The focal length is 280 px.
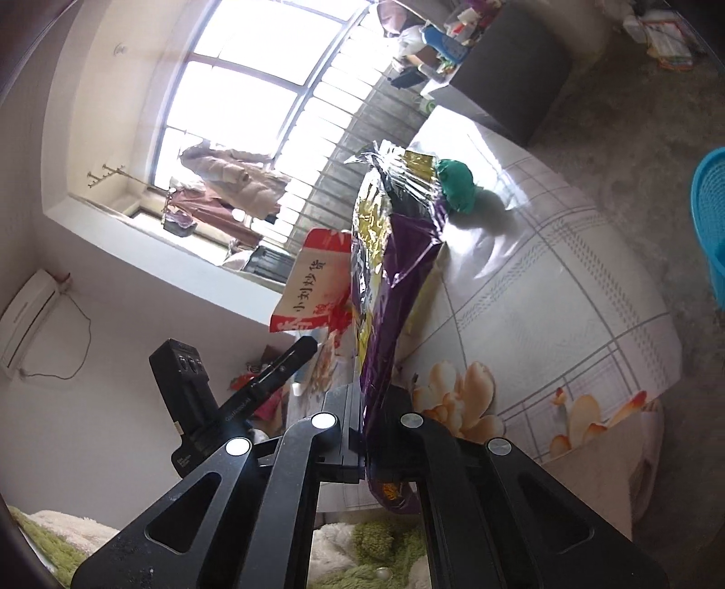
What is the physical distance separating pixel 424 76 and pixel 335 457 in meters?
1.913

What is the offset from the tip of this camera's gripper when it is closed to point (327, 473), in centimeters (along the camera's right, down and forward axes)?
(-1.5, 1.6, -6.0)

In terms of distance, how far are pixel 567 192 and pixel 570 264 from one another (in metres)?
0.072

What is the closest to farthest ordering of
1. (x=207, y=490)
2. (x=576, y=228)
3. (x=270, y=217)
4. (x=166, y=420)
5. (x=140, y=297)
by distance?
(x=207, y=490), (x=576, y=228), (x=140, y=297), (x=166, y=420), (x=270, y=217)

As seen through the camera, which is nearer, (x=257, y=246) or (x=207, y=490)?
(x=207, y=490)

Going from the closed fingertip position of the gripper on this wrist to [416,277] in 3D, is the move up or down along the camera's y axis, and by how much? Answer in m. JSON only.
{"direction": "up", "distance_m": 0.041}

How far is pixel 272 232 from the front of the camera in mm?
2508

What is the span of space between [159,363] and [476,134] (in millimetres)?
453

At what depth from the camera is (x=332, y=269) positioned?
1.101 feet

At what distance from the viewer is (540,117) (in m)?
0.765

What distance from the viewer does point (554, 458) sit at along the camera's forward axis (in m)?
0.115

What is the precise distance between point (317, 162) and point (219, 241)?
1.278 m

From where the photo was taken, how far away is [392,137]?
2044 millimetres

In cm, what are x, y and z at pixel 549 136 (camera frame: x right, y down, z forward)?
(60.1, -55.1, 67.4)

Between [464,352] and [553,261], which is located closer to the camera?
[553,261]

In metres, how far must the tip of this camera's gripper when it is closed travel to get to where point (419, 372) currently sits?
0.140

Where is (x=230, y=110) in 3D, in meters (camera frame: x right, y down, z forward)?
(-1.248, -1.652, 1.768)

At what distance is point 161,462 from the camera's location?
1179 mm

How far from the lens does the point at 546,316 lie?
158 mm

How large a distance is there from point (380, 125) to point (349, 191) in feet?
2.177

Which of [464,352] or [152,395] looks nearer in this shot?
[464,352]

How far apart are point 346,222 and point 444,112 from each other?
215.8cm

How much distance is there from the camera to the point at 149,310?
1252 mm

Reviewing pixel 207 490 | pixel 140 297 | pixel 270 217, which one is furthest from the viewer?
pixel 270 217

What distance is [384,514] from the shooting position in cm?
21.2

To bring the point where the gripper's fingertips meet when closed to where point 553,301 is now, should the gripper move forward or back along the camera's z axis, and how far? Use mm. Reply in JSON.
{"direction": "forward", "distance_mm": 27}

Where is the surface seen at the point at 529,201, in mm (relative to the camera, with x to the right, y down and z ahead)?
(137, -85, 204)
